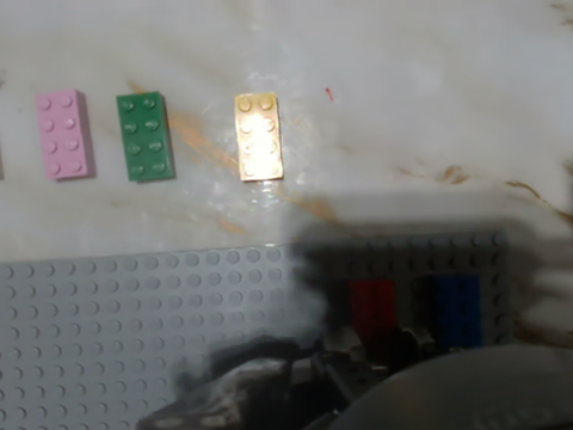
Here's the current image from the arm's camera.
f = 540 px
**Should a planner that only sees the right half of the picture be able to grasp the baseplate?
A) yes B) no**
B

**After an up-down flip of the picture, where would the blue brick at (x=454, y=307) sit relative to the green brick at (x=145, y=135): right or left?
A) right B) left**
A

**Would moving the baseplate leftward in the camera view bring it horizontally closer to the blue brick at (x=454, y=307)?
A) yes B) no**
B

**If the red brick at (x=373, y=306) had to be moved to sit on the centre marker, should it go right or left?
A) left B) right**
A

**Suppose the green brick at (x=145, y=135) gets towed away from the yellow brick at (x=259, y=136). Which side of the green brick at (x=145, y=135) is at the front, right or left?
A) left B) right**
A

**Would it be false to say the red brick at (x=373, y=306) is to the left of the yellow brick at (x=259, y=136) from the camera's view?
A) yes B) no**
A

